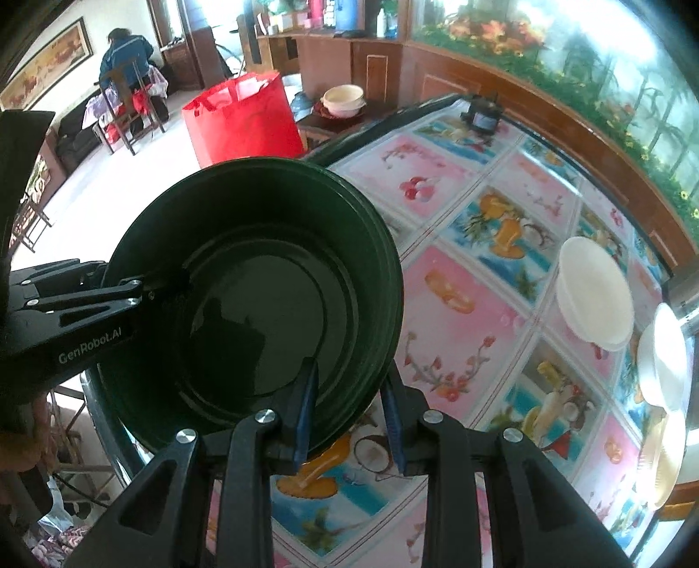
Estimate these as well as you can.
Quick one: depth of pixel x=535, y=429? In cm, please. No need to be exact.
17 cm

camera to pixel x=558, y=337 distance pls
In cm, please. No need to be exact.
21 cm

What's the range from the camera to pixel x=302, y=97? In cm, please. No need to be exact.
121 cm

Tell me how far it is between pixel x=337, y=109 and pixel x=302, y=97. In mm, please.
666 mm

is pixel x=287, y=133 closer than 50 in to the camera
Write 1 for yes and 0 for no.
1

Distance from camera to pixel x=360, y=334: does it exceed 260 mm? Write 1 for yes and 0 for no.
0

